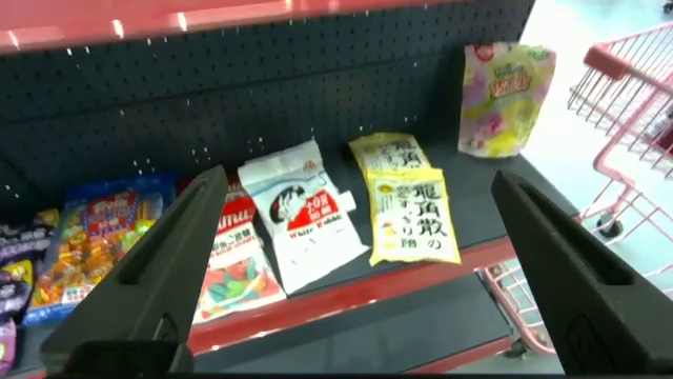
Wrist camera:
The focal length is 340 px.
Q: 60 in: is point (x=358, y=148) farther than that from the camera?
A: no
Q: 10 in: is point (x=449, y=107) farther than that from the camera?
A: yes
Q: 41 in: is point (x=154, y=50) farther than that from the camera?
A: no
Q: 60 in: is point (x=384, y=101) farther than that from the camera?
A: no
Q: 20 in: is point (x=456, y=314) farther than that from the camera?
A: yes
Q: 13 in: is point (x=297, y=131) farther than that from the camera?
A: yes
